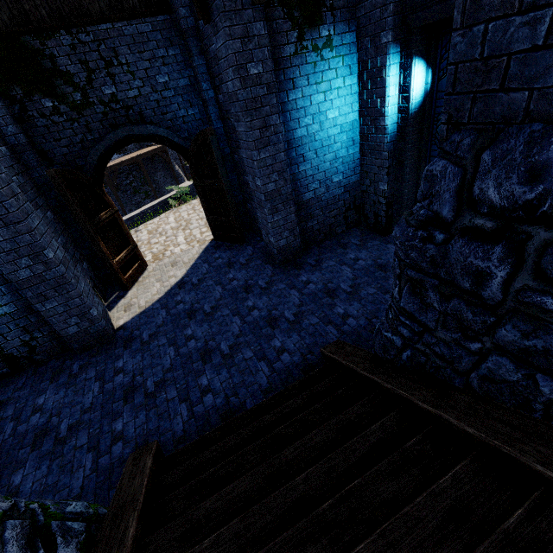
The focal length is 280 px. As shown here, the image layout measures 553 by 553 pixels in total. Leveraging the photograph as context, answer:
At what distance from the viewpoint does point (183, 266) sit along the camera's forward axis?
878 cm

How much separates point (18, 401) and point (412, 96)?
1005 centimetres

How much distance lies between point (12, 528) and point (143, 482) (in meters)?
1.13

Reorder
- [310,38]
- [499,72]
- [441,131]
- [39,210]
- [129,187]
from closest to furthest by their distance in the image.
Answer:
[499,72]
[441,131]
[310,38]
[39,210]
[129,187]

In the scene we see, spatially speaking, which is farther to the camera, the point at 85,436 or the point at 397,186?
the point at 397,186

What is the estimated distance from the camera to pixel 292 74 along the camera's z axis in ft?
19.5

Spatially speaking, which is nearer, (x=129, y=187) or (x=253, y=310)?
(x=253, y=310)

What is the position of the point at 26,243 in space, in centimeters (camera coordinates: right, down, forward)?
(-450, -60, 497)

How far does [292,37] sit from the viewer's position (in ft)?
18.4

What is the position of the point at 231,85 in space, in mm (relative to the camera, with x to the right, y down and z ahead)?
(-921, -3868, 5613)

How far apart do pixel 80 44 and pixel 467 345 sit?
9522mm

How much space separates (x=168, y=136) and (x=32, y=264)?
15.8 ft

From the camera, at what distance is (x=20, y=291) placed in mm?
5516

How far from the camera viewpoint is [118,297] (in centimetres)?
801

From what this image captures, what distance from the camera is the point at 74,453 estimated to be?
4379mm

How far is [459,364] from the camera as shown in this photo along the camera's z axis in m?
2.44

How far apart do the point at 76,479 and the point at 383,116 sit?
876 cm

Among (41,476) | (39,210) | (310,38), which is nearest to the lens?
(41,476)

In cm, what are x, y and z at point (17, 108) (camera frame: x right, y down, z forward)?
(-604, -392, 646)

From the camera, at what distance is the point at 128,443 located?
4332 mm

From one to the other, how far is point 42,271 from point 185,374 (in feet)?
11.0

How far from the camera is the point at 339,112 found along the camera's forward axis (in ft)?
22.2

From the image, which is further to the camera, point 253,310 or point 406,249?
point 253,310
